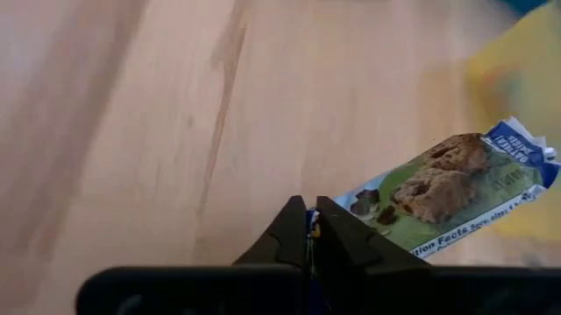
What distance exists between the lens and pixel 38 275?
8.7cm

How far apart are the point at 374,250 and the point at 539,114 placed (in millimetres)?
227

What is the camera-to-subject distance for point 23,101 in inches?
3.74

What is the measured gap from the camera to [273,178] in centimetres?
13.5

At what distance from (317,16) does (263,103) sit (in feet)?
0.25

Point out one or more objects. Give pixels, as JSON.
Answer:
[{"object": "granola bar", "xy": [443, 194]}]

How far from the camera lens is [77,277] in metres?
0.09

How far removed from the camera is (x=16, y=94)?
0.09 metres

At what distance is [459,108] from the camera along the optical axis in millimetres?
234

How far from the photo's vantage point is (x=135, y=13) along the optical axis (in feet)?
0.39

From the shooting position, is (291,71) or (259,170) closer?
(259,170)

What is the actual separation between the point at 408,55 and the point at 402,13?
37mm

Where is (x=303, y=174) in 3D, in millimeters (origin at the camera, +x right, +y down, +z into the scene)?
(11, 8, 144)

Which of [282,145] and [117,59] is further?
[282,145]

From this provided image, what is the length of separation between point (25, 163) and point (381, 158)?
0.549 feet

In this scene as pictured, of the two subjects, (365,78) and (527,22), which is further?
(527,22)

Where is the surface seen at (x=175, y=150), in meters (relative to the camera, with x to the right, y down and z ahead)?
(-0.044, -0.003, 0.116)

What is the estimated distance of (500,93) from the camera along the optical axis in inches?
9.13
